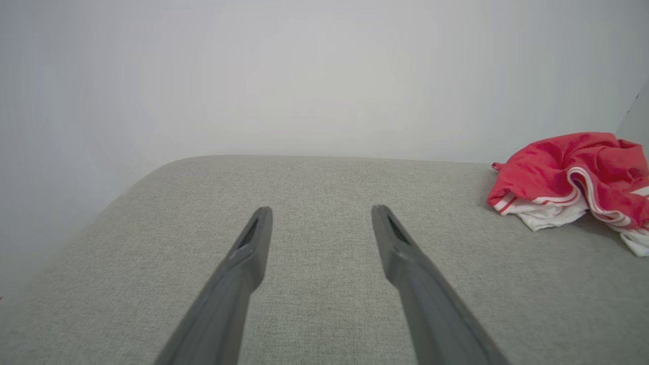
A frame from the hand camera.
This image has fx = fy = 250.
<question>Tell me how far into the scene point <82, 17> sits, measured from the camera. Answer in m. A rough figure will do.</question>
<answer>0.47 m</answer>
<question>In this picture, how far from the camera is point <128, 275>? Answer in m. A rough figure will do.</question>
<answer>0.24 m</answer>
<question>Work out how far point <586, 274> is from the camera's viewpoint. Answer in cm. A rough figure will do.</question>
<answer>23 cm</answer>
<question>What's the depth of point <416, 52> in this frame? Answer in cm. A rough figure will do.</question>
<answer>49 cm</answer>
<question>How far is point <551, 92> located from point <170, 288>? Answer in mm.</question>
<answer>767 mm</answer>
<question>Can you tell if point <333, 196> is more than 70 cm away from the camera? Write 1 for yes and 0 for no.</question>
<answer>0</answer>
